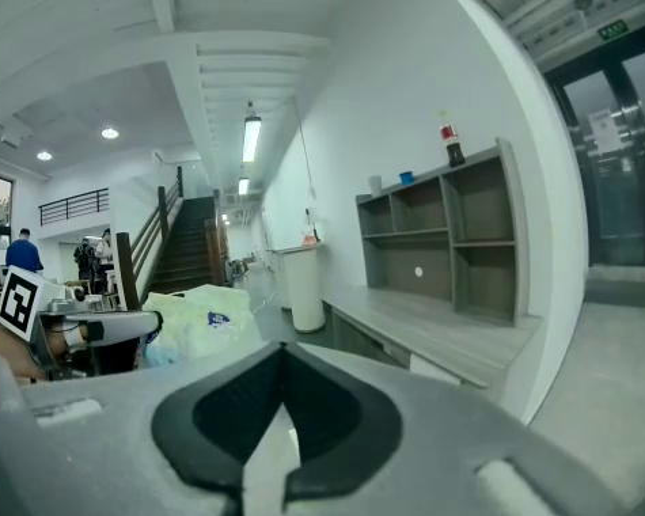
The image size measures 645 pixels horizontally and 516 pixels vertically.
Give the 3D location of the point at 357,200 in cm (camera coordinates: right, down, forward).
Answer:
(23.5, -37.1, 130.7)

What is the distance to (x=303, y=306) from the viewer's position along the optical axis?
5.830 ft

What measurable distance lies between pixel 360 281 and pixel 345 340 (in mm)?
555

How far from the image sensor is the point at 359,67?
108.2 cm

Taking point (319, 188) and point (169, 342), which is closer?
point (169, 342)

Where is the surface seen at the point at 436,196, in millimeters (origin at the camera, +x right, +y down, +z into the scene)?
(551, -282, 915)

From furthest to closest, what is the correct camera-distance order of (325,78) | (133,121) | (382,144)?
1. (133,121)
2. (325,78)
3. (382,144)

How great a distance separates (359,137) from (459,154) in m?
0.844

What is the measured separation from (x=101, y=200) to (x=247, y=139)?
9.433 ft

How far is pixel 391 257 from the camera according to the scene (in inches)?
50.91

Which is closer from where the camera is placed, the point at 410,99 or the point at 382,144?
the point at 410,99

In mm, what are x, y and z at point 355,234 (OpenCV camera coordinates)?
(265, -189, 1658)

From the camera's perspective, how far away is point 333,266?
6.997 ft

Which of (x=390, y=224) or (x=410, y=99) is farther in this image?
(x=390, y=224)

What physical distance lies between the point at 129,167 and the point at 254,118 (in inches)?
114.01

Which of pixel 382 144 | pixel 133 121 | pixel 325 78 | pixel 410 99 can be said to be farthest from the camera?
pixel 133 121

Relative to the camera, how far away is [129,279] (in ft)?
7.212

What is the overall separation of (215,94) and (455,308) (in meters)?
2.884

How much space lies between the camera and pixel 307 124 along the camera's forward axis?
1.989 metres

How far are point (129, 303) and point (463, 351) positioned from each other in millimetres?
3593

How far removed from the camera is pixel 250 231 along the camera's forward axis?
4.306 m

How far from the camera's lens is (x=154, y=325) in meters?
0.176

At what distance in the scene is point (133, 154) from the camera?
258.9 centimetres
